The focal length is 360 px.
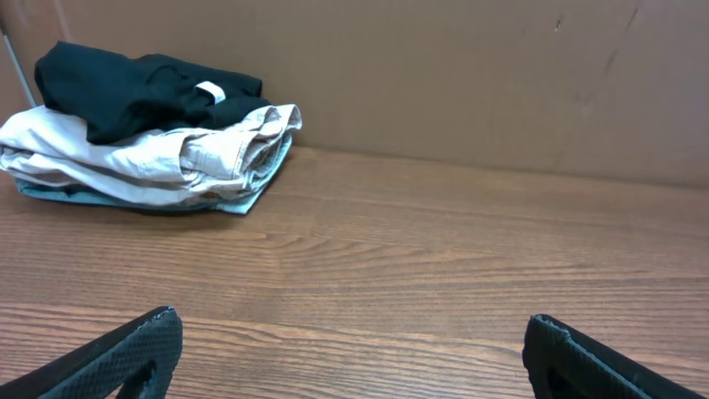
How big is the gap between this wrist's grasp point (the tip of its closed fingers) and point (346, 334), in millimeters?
214

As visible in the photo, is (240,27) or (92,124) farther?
(240,27)

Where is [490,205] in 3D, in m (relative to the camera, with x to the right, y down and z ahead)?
(0.191, 0.007, 0.510)

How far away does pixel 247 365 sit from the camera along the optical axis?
0.860 feet

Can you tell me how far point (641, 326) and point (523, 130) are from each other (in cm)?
34.5

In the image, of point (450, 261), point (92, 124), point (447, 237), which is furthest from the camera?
point (447, 237)

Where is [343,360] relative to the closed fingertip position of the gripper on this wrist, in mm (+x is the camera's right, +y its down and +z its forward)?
(-8, 88, 178)

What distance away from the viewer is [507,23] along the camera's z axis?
49.6cm

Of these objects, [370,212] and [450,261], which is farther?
[370,212]

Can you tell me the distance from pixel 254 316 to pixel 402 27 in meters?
0.425

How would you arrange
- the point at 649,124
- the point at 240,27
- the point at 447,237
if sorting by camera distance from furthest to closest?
the point at 649,124 > the point at 240,27 > the point at 447,237

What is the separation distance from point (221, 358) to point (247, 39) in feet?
1.447

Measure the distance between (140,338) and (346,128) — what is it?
54.2 cm

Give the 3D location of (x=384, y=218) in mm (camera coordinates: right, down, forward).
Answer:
(37, 23, 452)

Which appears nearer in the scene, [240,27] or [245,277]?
[245,277]

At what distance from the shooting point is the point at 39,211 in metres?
0.389

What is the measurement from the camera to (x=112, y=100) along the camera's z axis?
0.333 m

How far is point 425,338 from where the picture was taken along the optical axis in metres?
0.300

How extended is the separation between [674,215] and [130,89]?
75.2 centimetres

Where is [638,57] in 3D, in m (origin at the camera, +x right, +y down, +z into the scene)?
(0.412, -0.209, 0.519)

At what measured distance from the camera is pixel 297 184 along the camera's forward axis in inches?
19.85

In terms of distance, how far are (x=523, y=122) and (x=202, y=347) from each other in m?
0.552

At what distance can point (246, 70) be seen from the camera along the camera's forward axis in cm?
55.1

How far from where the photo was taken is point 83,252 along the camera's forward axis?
343 mm

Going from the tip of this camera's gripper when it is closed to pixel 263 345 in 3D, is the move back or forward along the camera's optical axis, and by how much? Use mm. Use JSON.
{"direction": "forward", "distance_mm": 182}

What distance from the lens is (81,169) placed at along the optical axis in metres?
0.346

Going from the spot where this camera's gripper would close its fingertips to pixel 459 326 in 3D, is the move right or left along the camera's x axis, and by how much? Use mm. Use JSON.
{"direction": "right", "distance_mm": 92}
